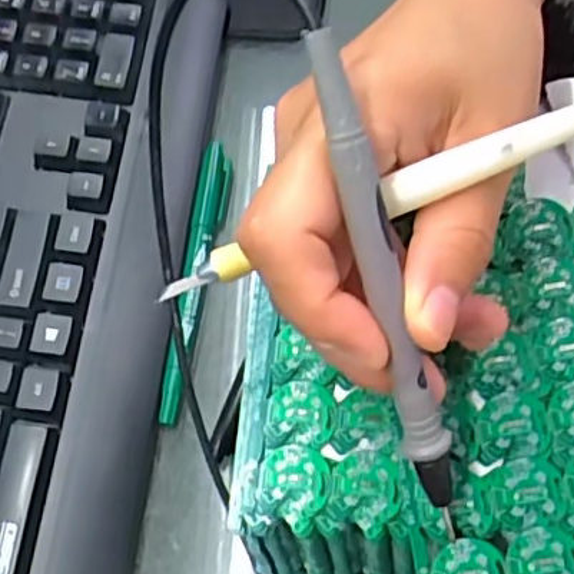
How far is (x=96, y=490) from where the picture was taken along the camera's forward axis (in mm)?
362

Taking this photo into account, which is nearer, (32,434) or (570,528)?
(570,528)

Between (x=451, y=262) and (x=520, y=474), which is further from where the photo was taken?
(x=520, y=474)

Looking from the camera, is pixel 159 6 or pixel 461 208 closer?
pixel 461 208

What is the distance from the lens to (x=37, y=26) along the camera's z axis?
16.18 inches

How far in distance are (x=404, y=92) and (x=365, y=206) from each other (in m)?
0.032

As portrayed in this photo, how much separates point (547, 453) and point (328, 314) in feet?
0.306

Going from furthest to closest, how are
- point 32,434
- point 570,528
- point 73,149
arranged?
point 73,149 > point 32,434 > point 570,528

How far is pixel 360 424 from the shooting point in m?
0.248

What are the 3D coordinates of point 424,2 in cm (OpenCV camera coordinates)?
(3.7, -7.6, 22.2)

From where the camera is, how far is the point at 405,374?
0.207 metres

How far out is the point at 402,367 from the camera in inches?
8.15

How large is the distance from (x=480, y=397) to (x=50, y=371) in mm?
182

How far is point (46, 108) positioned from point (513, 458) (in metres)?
0.279

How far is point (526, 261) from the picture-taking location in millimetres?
259

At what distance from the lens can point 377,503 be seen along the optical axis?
24.0cm

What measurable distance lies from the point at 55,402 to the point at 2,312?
4.8 cm

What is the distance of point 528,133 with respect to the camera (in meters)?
0.198

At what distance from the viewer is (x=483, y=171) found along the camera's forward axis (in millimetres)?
200

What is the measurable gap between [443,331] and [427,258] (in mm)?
19

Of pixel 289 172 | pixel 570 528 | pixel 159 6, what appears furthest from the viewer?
pixel 159 6

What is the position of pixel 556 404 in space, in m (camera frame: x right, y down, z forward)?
(0.082, 0.036, 0.243)

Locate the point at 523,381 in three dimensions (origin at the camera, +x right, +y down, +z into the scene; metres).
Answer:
(0.073, 0.029, 0.247)
